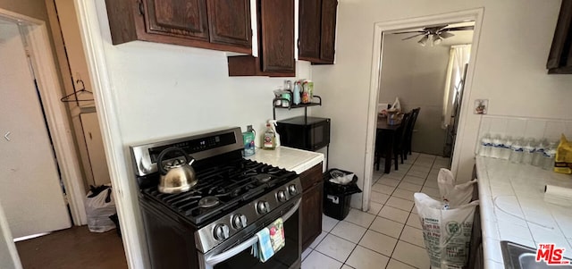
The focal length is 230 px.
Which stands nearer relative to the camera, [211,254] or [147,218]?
[211,254]

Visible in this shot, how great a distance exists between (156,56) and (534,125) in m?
2.65

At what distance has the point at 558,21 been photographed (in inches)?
58.6

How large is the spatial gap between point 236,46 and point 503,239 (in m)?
1.59

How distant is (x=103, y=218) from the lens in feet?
7.47

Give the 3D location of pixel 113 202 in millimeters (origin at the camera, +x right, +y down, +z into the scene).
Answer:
(-1723, 677, 2281)

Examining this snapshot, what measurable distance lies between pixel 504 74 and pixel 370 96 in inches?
39.4

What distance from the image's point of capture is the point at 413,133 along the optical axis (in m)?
4.70

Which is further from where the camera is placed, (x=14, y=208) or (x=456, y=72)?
(x=456, y=72)

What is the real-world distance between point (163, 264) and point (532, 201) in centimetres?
199

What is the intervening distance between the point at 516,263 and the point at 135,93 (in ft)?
6.08

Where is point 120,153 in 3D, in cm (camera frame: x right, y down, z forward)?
(-93, 11, 129)

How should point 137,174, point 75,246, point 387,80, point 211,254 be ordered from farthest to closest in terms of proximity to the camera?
1. point 387,80
2. point 75,246
3. point 137,174
4. point 211,254

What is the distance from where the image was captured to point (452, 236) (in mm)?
1328

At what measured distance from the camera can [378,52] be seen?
7.31ft

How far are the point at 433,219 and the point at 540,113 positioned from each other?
121 centimetres

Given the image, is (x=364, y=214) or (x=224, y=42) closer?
(x=224, y=42)

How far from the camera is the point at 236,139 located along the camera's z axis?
1775 millimetres

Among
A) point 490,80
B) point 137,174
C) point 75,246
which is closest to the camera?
point 137,174

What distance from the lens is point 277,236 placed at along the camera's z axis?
4.19 feet

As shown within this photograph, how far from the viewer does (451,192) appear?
1.69m

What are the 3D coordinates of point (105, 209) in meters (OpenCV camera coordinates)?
(-1.77, 0.74, 2.24)

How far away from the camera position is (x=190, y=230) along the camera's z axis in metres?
1.01
